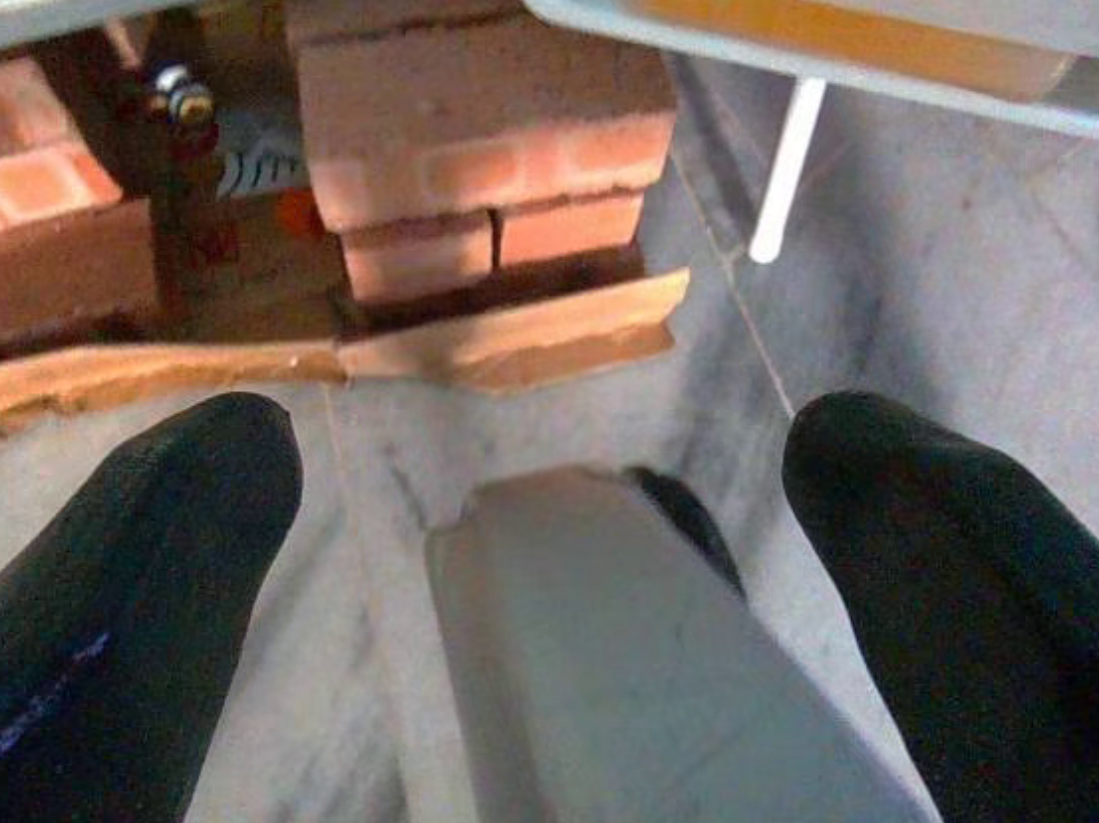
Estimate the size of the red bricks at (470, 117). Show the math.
Physical span ≈ 20.4 cm
Edges: (305, 141), (671, 88)
Apparent span = √((671 − 305)² + (141 − 88)²) = 370 px
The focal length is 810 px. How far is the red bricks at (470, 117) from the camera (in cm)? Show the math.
Distance from the camera = focal length × physical span / apparent span = 810 × 20.4 / 370 = 44.7 cm
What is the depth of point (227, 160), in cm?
66.4
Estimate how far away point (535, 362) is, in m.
0.58
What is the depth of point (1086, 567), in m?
0.06
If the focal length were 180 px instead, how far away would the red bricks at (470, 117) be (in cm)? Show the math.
Distance from the camera = focal length × physical span / apparent span = 180 × 20.4 / 370 = 9.9 cm
